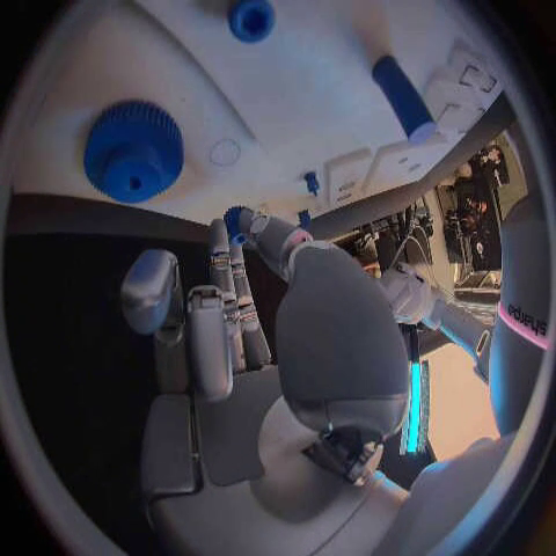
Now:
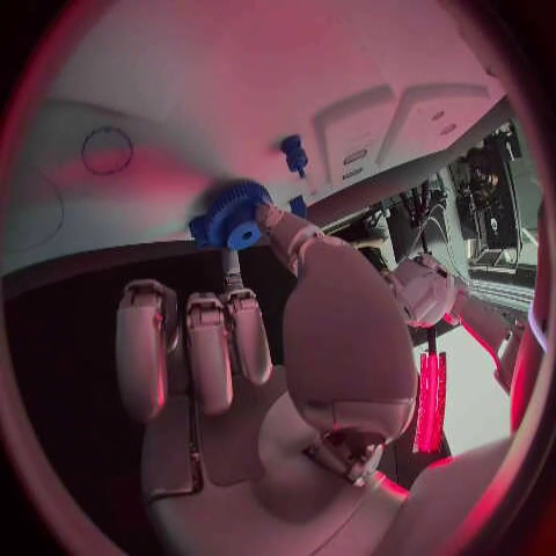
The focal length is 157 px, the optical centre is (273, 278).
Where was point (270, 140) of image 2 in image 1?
[300, 173]
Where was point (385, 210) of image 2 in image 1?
[373, 233]
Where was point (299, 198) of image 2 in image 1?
[306, 211]
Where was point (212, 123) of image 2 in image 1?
[278, 159]
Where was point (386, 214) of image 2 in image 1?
[374, 237]
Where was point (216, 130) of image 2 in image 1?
[278, 163]
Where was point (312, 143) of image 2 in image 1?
[322, 176]
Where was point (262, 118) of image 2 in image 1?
[300, 162]
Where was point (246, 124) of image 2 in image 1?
[292, 163]
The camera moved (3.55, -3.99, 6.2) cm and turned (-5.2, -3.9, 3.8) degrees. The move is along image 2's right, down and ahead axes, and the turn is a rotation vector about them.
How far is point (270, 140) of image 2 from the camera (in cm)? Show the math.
In image 1: (300, 173)
Lens distortion: too large to triangulate
Depth by eye ~ 8.3 cm
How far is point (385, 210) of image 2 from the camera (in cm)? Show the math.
In image 1: (373, 233)
Lens distortion: too large to triangulate
Depth by eye ~ 105.3 cm
